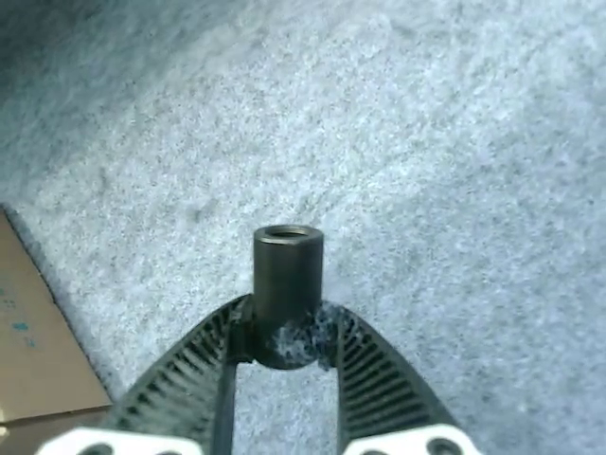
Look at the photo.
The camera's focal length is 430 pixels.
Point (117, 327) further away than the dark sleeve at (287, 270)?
yes
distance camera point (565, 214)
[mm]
about 156 millimetres
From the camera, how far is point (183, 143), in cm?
about 21.9 centimetres
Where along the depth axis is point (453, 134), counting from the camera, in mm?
about 176 millimetres
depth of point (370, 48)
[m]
about 0.198 metres
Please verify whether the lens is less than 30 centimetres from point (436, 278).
yes
